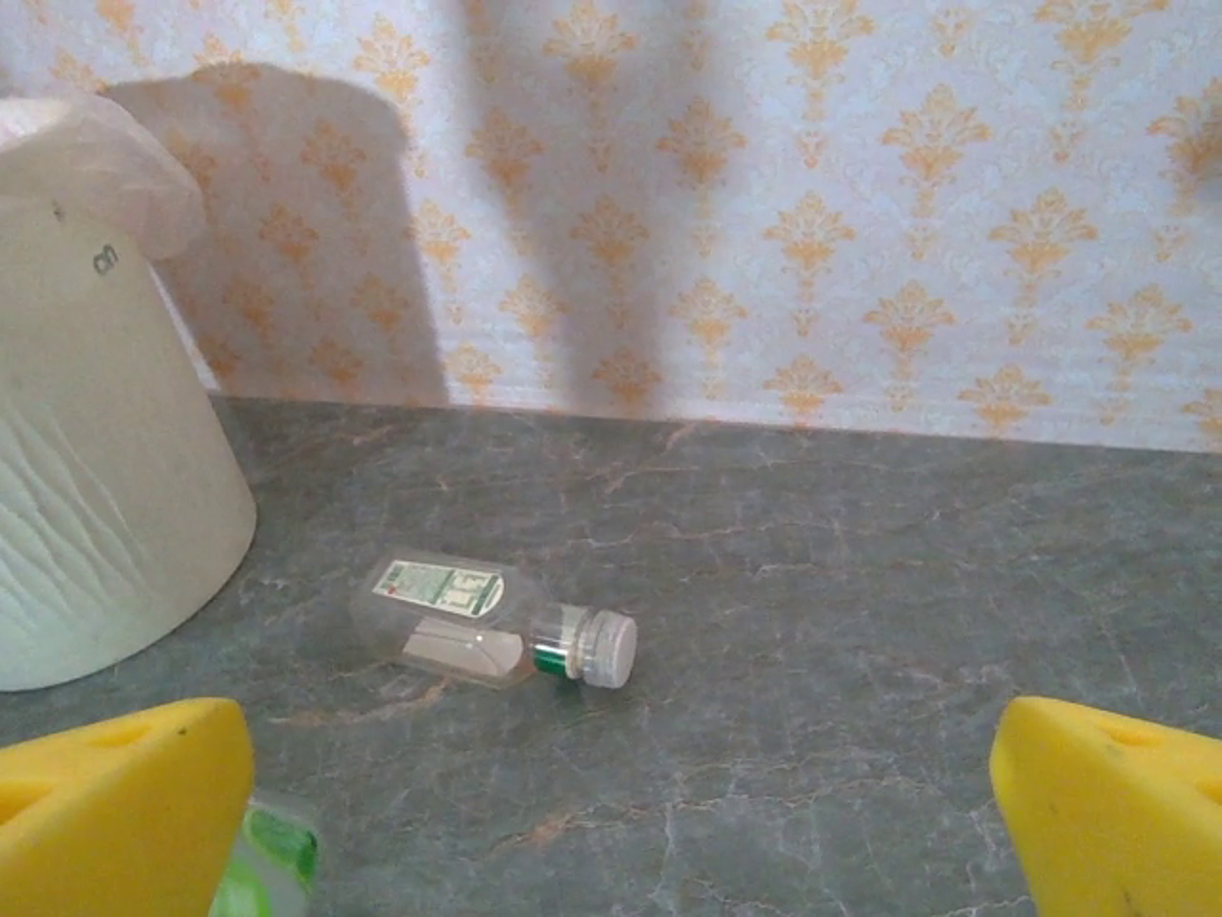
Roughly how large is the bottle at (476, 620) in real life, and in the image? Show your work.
Real size ≈ 16.2 cm
Endpoints: (358, 593), (632, 657)
Size in the image = √((632 − 358)² + (657 − 593)²) = 281 px
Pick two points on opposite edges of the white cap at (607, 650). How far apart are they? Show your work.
Real size ≈ 4.0 cm
Endpoints: (602, 687), (613, 611)
Size in the image = √((613 − 602)² + (687 − 611)²) = 77 px
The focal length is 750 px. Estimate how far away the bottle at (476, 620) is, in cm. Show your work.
Distance from the camera = focal length × real size / size in the image = 750 × 16.2 / 281 = 43.2 cm
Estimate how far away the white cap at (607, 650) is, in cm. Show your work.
Distance from the camera = focal length × real size / size in the image = 750 × 4.0 / 77 = 39.0 cm
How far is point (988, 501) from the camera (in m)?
0.509
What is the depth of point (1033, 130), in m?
0.433
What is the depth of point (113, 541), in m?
0.454
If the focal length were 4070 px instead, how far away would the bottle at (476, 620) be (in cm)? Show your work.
Distance from the camera = focal length × real size / size in the image = 4070 × 16.2 / 281 = 234.6 cm
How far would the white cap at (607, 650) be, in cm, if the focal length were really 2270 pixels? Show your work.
Distance from the camera = focal length × real size / size in the image = 2270 × 4.0 / 77 = 117.9 cm
